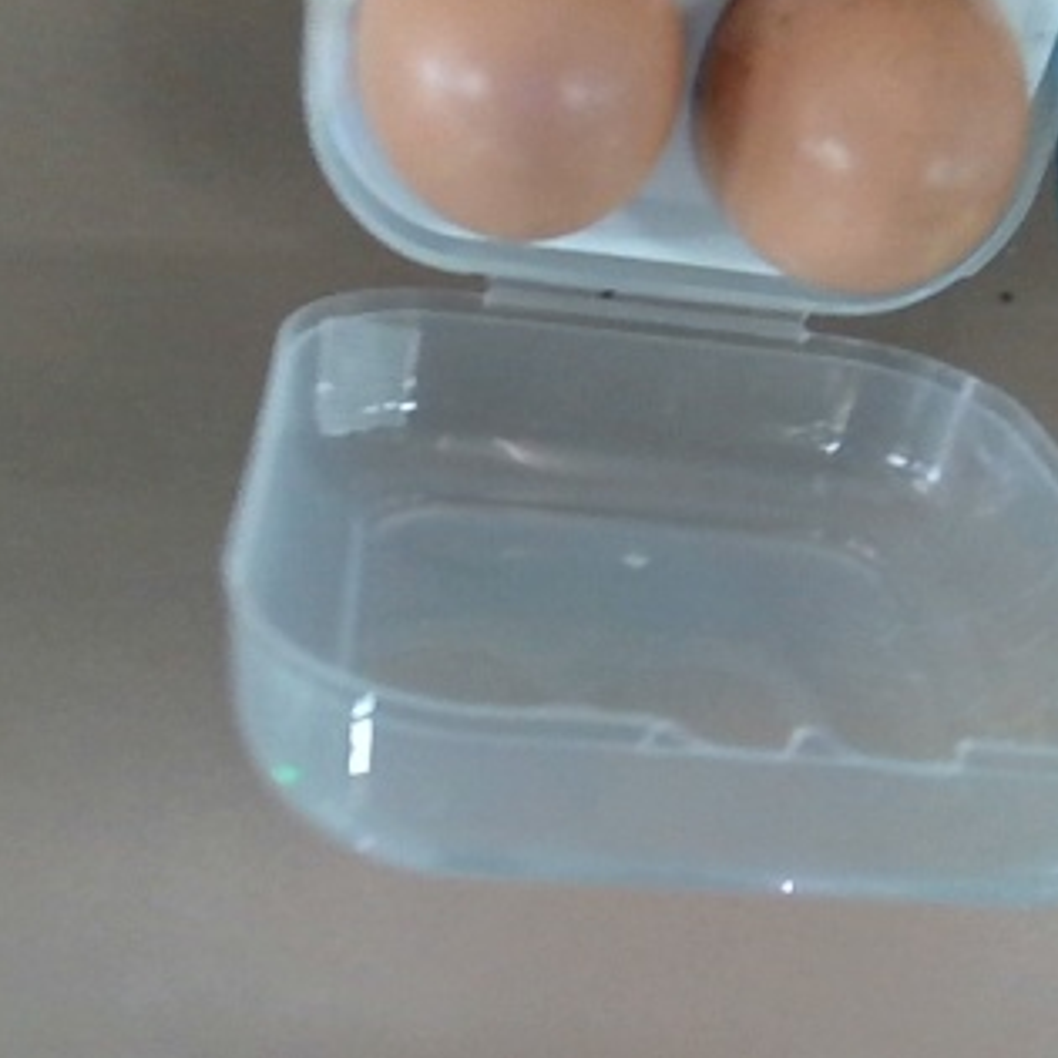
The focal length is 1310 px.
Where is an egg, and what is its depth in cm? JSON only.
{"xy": [518, 18], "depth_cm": 15.0}
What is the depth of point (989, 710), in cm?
21.2
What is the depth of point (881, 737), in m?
0.212
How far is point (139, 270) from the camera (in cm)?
21.5
